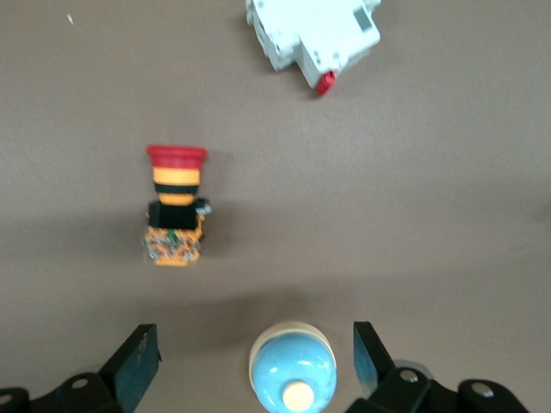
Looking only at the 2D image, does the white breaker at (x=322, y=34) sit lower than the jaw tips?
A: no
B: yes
A
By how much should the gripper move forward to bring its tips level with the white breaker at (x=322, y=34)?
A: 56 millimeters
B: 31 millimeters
A
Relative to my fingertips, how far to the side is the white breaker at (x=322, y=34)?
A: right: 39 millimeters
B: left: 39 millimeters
A
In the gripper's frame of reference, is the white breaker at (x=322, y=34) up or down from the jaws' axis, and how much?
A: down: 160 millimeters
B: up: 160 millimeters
B
